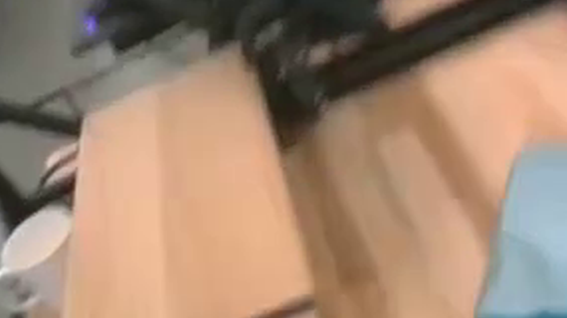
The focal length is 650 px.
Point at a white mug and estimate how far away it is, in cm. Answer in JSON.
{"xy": [24, 287], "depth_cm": 70.9}
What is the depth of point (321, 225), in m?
0.671
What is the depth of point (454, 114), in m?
0.709
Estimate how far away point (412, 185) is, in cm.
66.2
